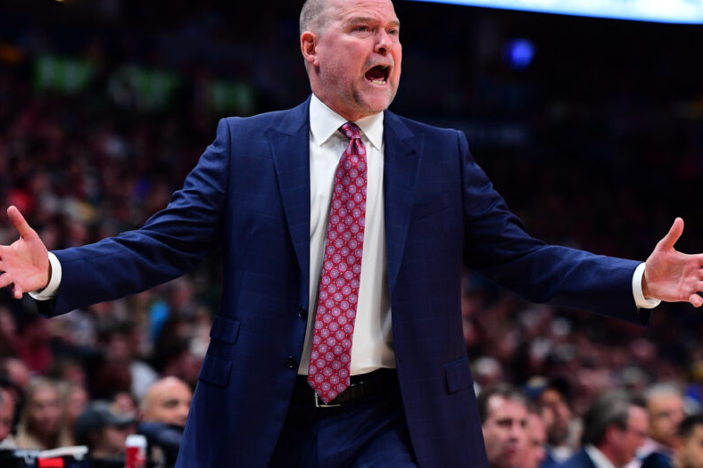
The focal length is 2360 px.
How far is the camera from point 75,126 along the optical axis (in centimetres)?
2410

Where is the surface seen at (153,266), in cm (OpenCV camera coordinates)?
(-45, 8, 536)

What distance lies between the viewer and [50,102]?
79.1ft

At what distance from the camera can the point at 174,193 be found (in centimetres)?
569

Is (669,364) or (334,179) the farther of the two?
(669,364)

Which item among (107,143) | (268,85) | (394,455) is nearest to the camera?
(394,455)

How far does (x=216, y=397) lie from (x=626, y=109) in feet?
104

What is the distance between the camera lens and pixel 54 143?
2223 centimetres

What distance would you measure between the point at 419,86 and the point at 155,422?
25618 millimetres

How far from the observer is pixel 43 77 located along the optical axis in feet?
83.8

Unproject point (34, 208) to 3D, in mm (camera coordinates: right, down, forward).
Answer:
(-2613, -213, 19432)

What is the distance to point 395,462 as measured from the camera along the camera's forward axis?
205 inches

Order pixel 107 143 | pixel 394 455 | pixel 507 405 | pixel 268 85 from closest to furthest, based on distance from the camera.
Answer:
pixel 394 455 → pixel 507 405 → pixel 107 143 → pixel 268 85

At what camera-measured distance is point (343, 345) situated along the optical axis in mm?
5232

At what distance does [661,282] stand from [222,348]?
3.32 feet

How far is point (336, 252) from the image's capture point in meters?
5.38

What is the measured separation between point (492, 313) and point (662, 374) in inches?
81.8

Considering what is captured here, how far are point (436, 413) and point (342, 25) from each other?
97 cm

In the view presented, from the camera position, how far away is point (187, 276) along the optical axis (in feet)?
76.7

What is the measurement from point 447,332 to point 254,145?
66 cm

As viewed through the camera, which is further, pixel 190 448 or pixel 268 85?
pixel 268 85

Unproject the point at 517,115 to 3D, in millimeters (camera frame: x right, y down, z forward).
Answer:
(2442, -1741, 34577)
